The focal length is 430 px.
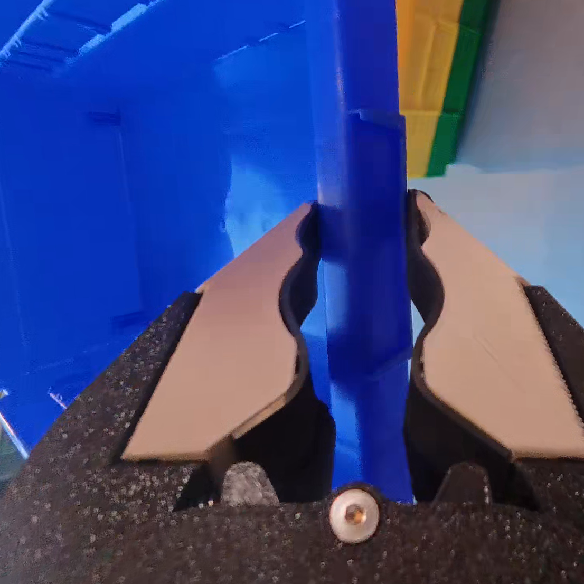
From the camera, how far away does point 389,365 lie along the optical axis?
14.1 cm

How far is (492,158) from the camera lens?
1.247 feet

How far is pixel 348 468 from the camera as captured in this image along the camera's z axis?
6.01 inches

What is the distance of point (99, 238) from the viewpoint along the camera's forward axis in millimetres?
343

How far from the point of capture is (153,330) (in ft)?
0.298

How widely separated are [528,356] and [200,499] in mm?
59

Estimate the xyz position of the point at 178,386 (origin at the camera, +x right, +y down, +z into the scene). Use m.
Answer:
(-0.018, 0.015, 0.079)

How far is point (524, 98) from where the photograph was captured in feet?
1.101

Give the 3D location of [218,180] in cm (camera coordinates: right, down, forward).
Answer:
(-3.9, -6.5, 25.0)

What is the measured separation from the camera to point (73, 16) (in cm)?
20.5

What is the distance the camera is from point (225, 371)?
0.081 m

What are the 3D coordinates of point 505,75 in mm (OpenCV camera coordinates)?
(200, -203, 351)

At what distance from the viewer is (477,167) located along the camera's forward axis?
0.401 meters
